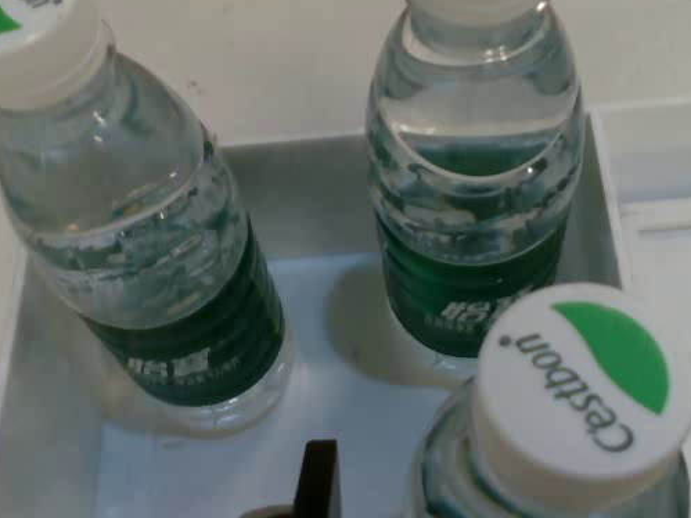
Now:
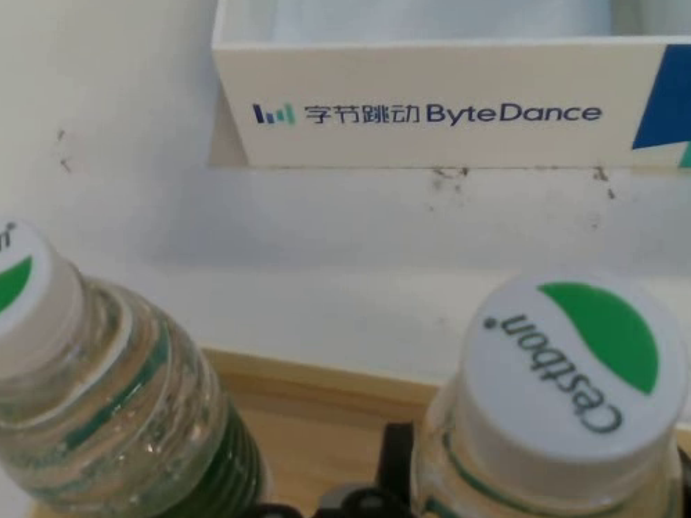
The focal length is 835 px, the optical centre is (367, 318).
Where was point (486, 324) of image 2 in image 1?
moved
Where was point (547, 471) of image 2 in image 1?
moved
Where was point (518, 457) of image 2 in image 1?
moved
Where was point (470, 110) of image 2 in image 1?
out of view
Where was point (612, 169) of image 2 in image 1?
out of view
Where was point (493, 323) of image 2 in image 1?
moved
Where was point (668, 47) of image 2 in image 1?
out of view
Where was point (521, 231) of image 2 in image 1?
out of view
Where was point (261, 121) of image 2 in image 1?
out of view
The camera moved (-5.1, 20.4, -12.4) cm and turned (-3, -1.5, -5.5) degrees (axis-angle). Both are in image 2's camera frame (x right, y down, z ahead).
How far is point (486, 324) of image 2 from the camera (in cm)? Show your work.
Match in image 1: it moved, so can't triangulate
Depth by eye ≈ 13.6 cm
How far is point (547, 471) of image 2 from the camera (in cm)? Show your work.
Match in image 1: it moved, so can't triangulate
Depth by eye ≈ 12.5 cm
